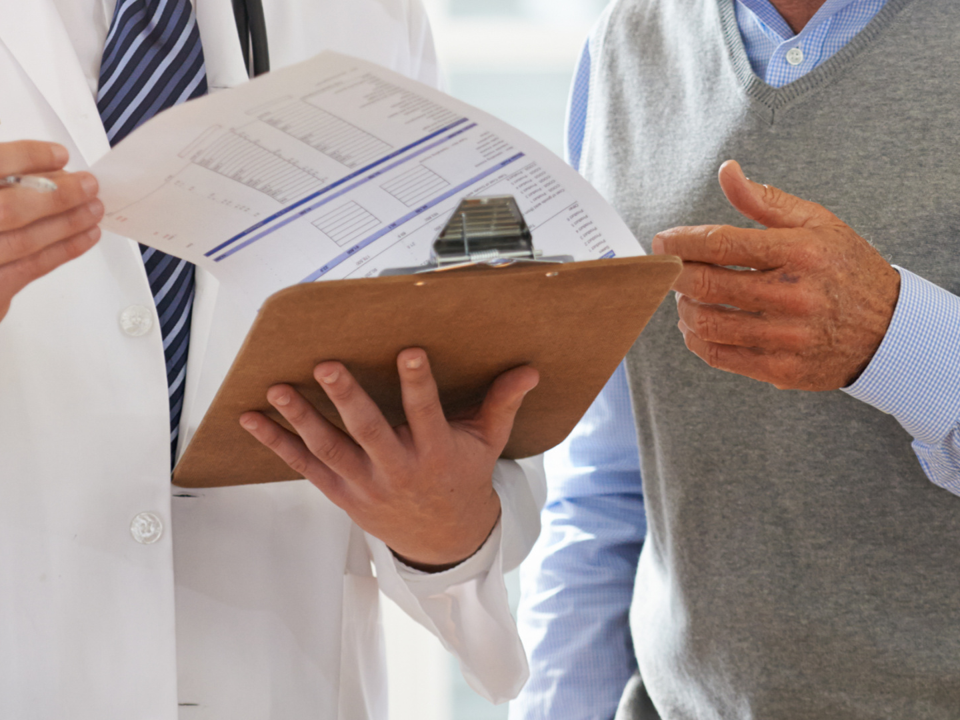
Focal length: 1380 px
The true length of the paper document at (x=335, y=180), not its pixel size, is 0.285 m.
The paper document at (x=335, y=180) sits 0.767 m from the camera.
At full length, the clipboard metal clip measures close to 0.106 m.
